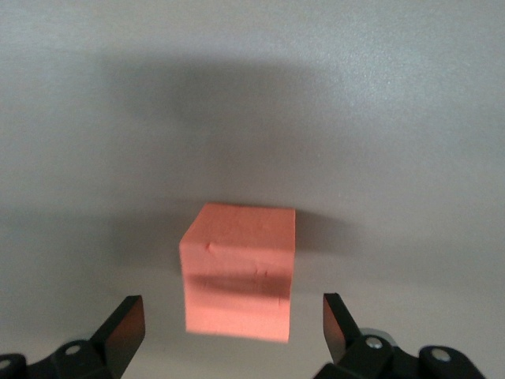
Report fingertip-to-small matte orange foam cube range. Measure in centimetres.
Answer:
2.8 cm
